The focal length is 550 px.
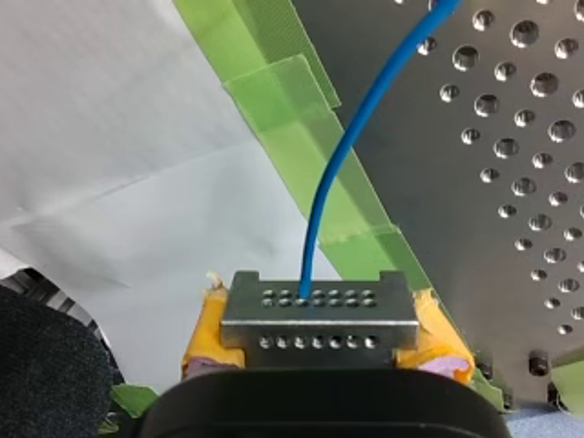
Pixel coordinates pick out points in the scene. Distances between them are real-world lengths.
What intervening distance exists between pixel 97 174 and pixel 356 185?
0.149m

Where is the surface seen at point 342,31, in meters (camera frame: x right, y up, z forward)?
(0.018, 0.067, 0.199)

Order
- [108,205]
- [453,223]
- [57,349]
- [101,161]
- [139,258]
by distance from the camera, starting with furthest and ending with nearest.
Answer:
[57,349] > [139,258] > [108,205] > [101,161] > [453,223]

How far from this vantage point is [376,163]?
232 millimetres

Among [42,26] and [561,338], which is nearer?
[42,26]

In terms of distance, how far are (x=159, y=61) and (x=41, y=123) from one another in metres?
0.096

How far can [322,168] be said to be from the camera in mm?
242

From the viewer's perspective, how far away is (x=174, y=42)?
0.739ft

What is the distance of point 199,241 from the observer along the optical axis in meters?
0.307

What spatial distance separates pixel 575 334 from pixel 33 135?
0.979 feet

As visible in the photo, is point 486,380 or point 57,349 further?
point 57,349

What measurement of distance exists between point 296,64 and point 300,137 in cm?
3.3

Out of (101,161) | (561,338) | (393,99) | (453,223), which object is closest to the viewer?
(393,99)

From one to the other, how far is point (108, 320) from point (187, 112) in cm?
23.7

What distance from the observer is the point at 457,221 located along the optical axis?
0.788 ft

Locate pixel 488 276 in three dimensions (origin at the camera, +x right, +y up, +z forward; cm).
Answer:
(9.3, -2.7, 25.7)

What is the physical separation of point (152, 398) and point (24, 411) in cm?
10.1

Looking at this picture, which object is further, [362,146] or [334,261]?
[334,261]

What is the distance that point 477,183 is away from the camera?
0.224 meters

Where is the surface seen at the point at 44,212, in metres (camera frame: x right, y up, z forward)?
(-0.157, 0.004, 0.356)

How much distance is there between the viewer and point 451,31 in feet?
0.614

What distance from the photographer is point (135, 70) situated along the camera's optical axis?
243 mm

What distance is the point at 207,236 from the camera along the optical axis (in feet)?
0.989
